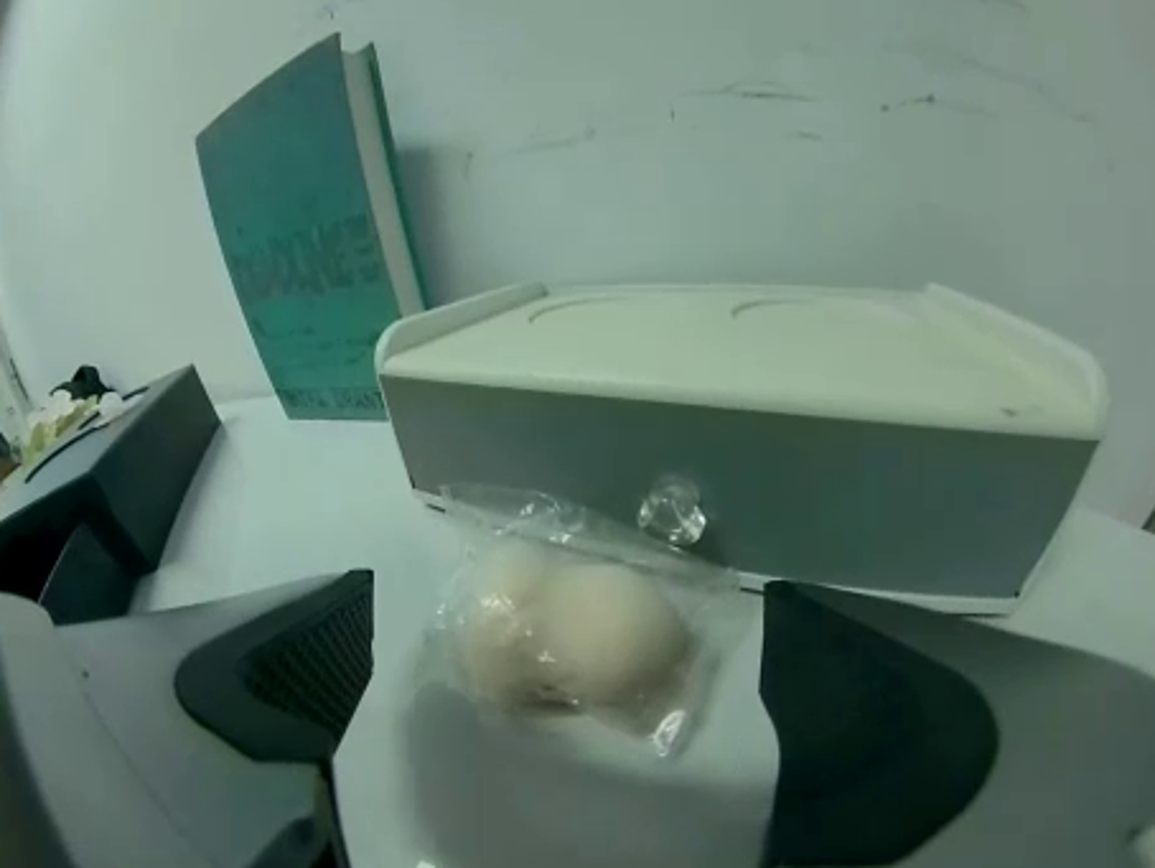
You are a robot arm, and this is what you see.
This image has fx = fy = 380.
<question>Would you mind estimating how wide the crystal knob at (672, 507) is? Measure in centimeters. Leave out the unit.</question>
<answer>1.9</answer>
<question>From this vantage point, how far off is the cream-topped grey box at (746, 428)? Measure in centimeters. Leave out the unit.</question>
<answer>9.1</answer>
